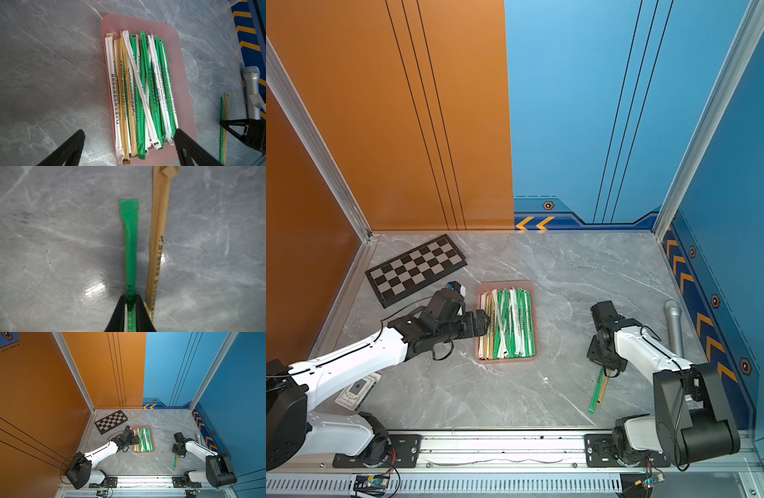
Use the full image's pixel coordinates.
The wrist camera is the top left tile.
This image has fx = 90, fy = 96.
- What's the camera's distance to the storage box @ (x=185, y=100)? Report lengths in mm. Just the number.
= 231
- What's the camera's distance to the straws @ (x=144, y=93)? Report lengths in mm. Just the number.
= 194
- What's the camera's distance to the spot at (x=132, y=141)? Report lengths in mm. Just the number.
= 181
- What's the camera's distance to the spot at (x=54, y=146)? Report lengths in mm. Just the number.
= 145
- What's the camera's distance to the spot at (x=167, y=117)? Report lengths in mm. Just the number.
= 211
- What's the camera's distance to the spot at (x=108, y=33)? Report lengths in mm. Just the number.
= 189
